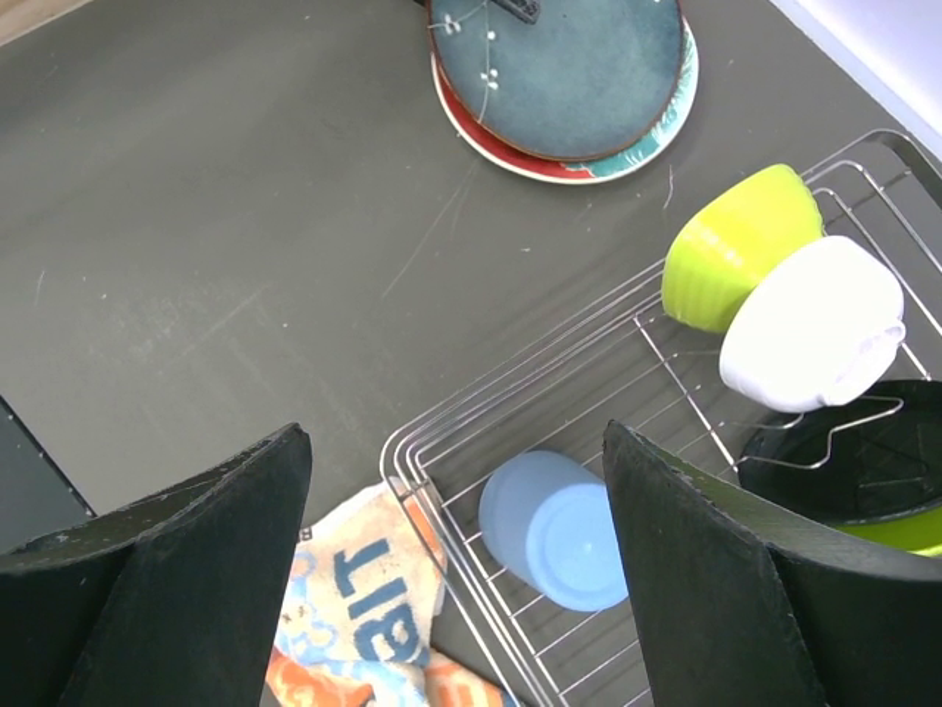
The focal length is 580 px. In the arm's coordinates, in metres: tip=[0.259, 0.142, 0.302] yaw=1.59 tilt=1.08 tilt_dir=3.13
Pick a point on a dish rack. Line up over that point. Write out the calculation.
Dish rack: pixel (620, 361)
Where the gripper would land: (434, 464)
Offset right in the image ≈ 0.143 m
Offset up in the image ≈ 0.080 m
Image right, in the arm's axes = (cos(yaw), sin(yaw)) = (cos(1.59), sin(1.59)) = (-0.019, 1.000)
Image up, in the arm's axes = (-sin(yaw), cos(yaw)) = (-1.000, -0.019)
Move = offset right × image right + offset up × image up = 0.143 × (-0.019, 1.000) + 0.080 × (-1.000, -0.019) = (-0.083, 0.141) m
Target = tip + move = (0.259, 0.142) + (-0.083, 0.141) = (0.176, 0.283) m
Distance to move = √((-0.083)² + 0.141²) = 0.164 m
Lined up already (within 0.02 m)? 0.164 ≥ 0.02, so no
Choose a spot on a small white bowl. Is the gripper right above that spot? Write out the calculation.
Small white bowl: pixel (816, 335)
Where the gripper would land: (434, 464)
Offset right in the image ≈ 0.200 m
Offset up in the image ≈ 0.066 m
Image right, in the arm's axes = (cos(yaw), sin(yaw)) = (cos(1.59), sin(1.59)) = (-0.019, 1.000)
Image up, in the arm's axes = (-sin(yaw), cos(yaw)) = (-1.000, -0.019)
Move = offset right × image right + offset up × image up = 0.200 × (-0.019, 1.000) + 0.066 × (-1.000, -0.019) = (-0.070, 0.199) m
Target = tip + move = (0.259, 0.142) + (-0.070, 0.199) = (0.189, 0.341) m
Distance to move = √((-0.070)² + 0.199²) = 0.211 m
Lined up (within 0.02 m)? 0.211 ≥ 0.02, so no
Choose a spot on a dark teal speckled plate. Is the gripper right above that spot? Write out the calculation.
Dark teal speckled plate: pixel (574, 84)
Where the gripper would land: (434, 464)
Offset right in the image ≈ 0.102 m
Offset up in the image ≈ 0.289 m
Image right, in the arm's axes = (cos(yaw), sin(yaw)) = (cos(1.59), sin(1.59)) = (-0.019, 1.000)
Image up, in the arm's axes = (-sin(yaw), cos(yaw)) = (-1.000, -0.019)
Move = offset right × image right + offset up × image up = 0.102 × (-0.019, 1.000) + 0.289 × (-1.000, -0.019) = (-0.291, 0.097) m
Target = tip + move = (0.259, 0.142) + (-0.291, 0.097) = (-0.032, 0.239) m
Distance to move = √((-0.291)² + 0.097²) = 0.307 m
Lined up (within 0.02 m)? 0.307 ≥ 0.02, so no
